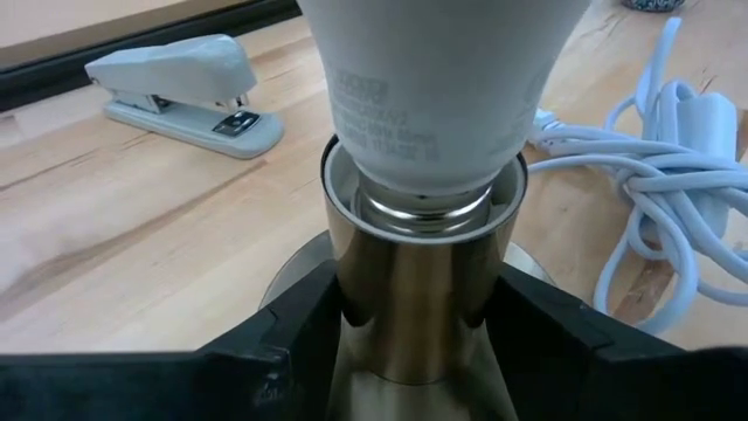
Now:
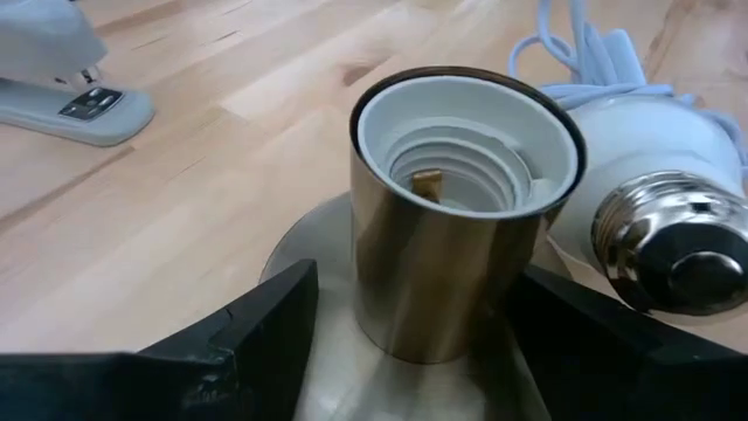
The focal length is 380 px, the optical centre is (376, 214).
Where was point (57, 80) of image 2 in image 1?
[217, 103]
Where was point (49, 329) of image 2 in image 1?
[201, 305]
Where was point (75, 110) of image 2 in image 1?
[224, 128]
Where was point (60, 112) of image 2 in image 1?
[213, 130]
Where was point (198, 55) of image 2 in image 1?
[319, 86]
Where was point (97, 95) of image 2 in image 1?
[241, 116]
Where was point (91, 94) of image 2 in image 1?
[236, 115]
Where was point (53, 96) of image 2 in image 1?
[211, 116]
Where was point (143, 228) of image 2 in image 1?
[273, 230]
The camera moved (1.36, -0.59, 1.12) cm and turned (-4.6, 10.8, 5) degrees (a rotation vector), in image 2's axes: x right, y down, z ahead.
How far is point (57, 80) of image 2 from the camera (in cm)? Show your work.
In image 1: (217, 103)
Lens distortion: small
Without the rotation = (217, 103) rotated by (4.6, -10.8, -5) degrees = (106, 74)
Parallax in x = 106 - 57 = 49 px
Pixels from centre = 106 - 376 = -270 px
Depth = (focal length × move right - pixels from centre × move ahead) / parallax = (380 × 1.36 - (-270) × 1.12) / 49 = (516.8 - (-302.4)) / 49 = 819.2 / 49 = 16.7 cm
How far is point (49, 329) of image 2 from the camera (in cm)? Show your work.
In image 1: (201, 305)
Lens distortion: small
Without the rotation = (201, 305) rotated by (4.6, -10.8, -5) degrees = (118, 301)
Parallax in x = 118 - 49 = 69 px
Pixels from centre = 118 - 376 = -258 px
Depth = (focal length × move right - pixels from centre × move ahead) / parallax = (380 × 1.36 - (-258) × 1.12) / 69 = (516.8 - (-288.96)) / 69 = 805.76 / 69 = 11.7 cm
